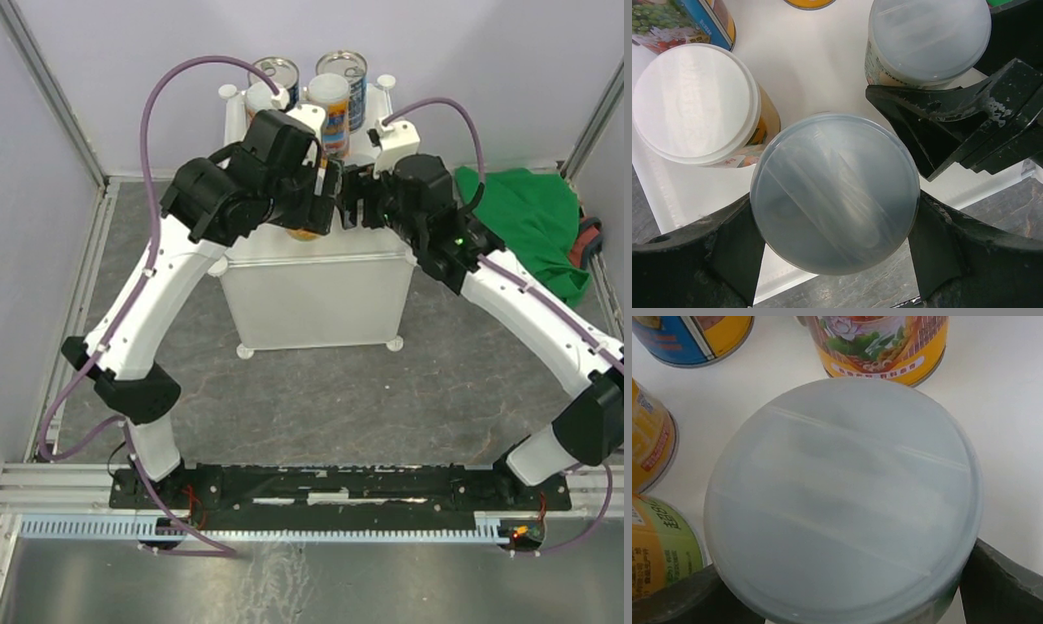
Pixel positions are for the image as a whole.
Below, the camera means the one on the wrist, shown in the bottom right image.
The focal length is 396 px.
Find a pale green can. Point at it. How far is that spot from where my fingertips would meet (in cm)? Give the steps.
Where the fingertips would meet: at (864, 545), depth: about 14.9 cm
Pale green can: at (844, 510), depth: about 9.1 cm
Ahead = object depth - fingertip depth = 9.1 - 14.9 = -5.8 cm
Right of the fingertips: about -0.4 cm
Down from the fingertips: about -1.5 cm
Distance = sqrt(ahead^2 + right^2 + down^2) = sqrt((-5.8)^2 + (-0.4)^2 + (-1.5)^2) = 6.0 cm
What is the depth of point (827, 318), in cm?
15.0
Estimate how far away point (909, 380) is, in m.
0.18
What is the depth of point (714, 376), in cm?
20.3
